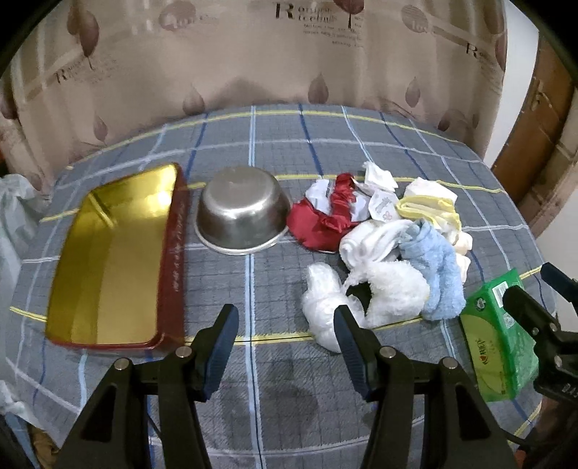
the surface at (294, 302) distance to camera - 208 millimetres
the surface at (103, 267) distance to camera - 221 millimetres
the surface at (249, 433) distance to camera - 135 millimetres
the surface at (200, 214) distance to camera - 242 millimetres
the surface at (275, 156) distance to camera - 341 millimetres
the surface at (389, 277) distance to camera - 171 millimetres
